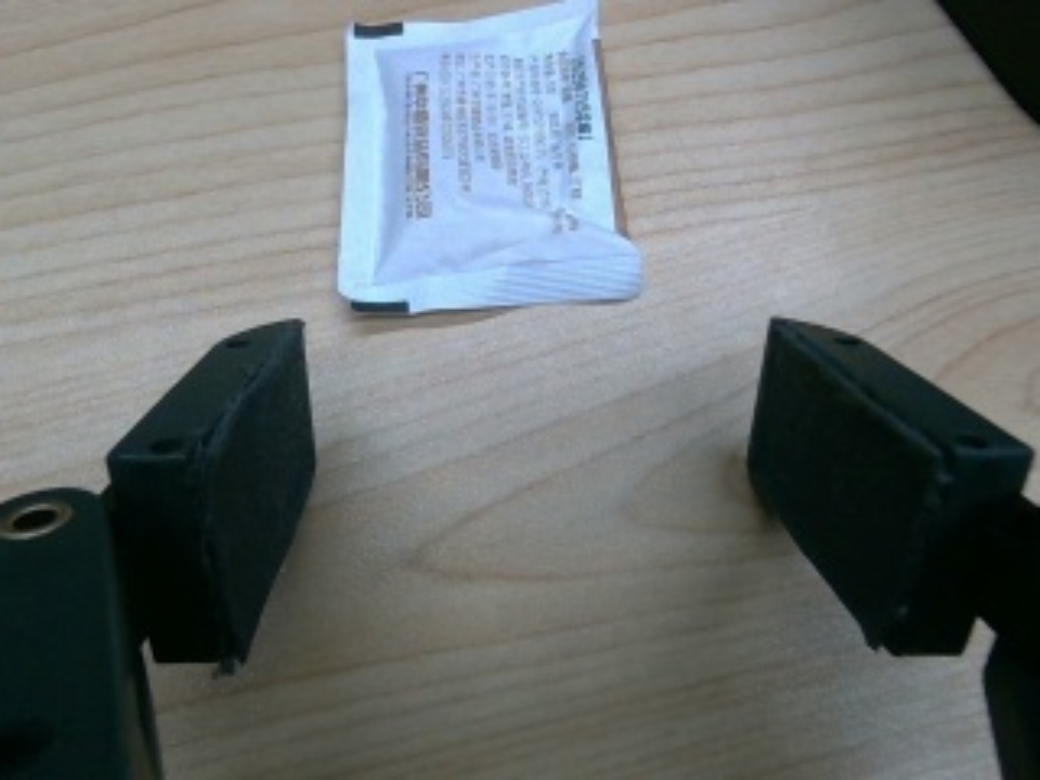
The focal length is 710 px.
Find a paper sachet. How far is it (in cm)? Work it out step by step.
Position in the image: (479, 225)
Endpoints: (347, 167), (609, 149)
Apparent size = √((609 − 347)² + (167 − 149)²) = 263 px
Real size ≈ 4.6 cm
Depth = focal length × real size / apparent size = 710 × 4.6 / 263 = 12.4 cm
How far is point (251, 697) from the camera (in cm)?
9.0
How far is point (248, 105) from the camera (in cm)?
13.5
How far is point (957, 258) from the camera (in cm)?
12.1
